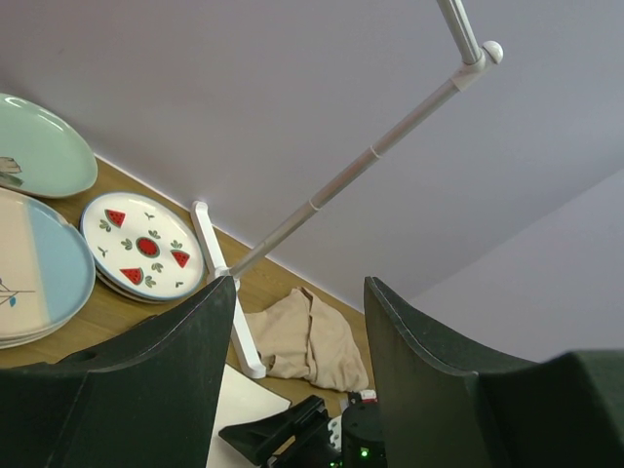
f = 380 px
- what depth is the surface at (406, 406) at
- Approximately 0.083 m
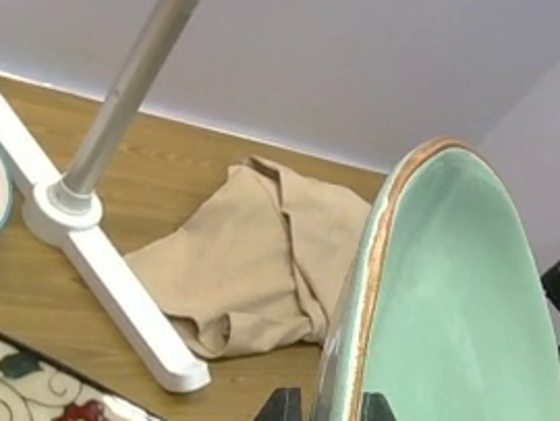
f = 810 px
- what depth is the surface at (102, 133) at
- Approximately 0.622 m
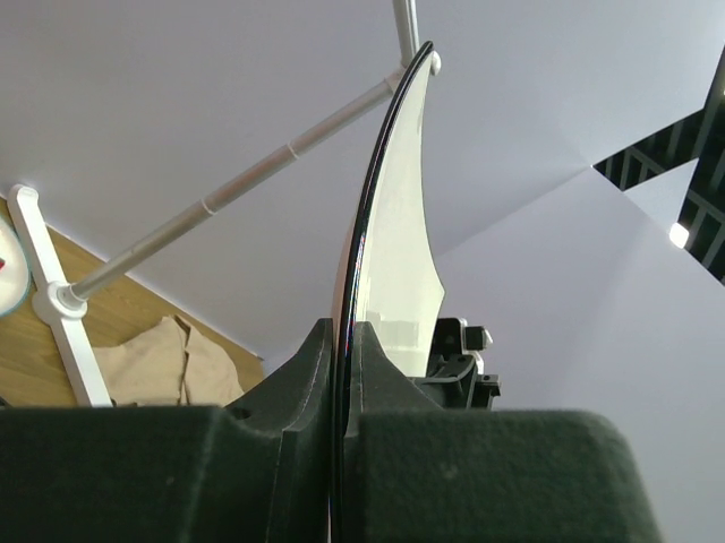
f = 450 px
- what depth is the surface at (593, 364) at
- Approximately 0.862 m
